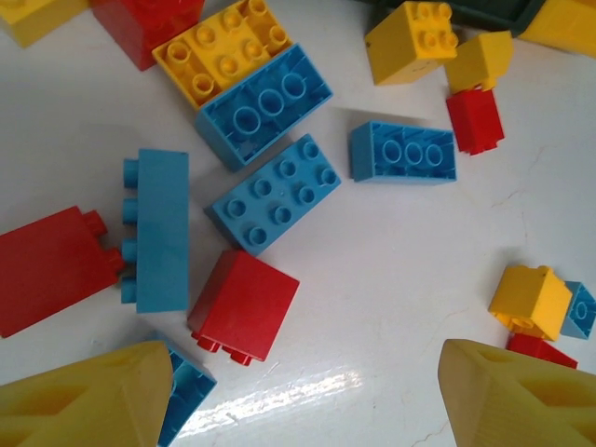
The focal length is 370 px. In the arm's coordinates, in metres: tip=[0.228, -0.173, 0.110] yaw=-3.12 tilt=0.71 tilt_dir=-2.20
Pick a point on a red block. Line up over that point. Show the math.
Red block: at (54, 264)
Spot straight below the gripper: (232, 321)
Offset right in the picture ≈ -0.063 m
Offset up in the picture ≈ 0.024 m
Picture right, in the arm's axes = (cos(yaw), sin(yaw)) = (cos(-3.12), sin(-3.12)) = (-1.000, -0.022)
Picture up, in the arm's axes = (-sin(yaw), cos(yaw)) = (0.022, -1.000)
Move = offset right × picture right + offset up × picture up = -0.063 × (-1.000, -0.022) + 0.024 × (0.022, -1.000) = (0.064, -0.023) m
New position = tip + move = (0.228, -0.173) + (0.064, -0.023) = (0.292, -0.196) m
Distance to move = √(0.064² + (-0.023)²) = 0.068 m
Lined up to begin with (within 0.02 m)? 0.068 ≥ 0.02, so no
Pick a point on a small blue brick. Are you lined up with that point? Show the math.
Small blue brick: at (387, 153)
Spot straight below the gripper: (232, 321)
Offset right in the picture ≈ 0.096 m
Offset up in the picture ≈ 0.085 m
Picture right, in the arm's axes = (cos(yaw), sin(yaw)) = (cos(-3.12), sin(-3.12)) = (-1.000, -0.022)
Picture up, in the arm's axes = (-sin(yaw), cos(yaw)) = (0.022, -1.000)
Move = offset right × picture right + offset up × picture up = 0.096 × (-1.000, -0.022) + 0.085 × (0.022, -1.000) = (-0.094, -0.087) m
New position = tip + move = (0.228, -0.173) + (-0.094, -0.087) = (0.134, -0.260) m
Distance to move = √((-0.094)² + (-0.087)²) = 0.128 m
Lined up (within 0.02 m)? 0.128 ≥ 0.02, so no
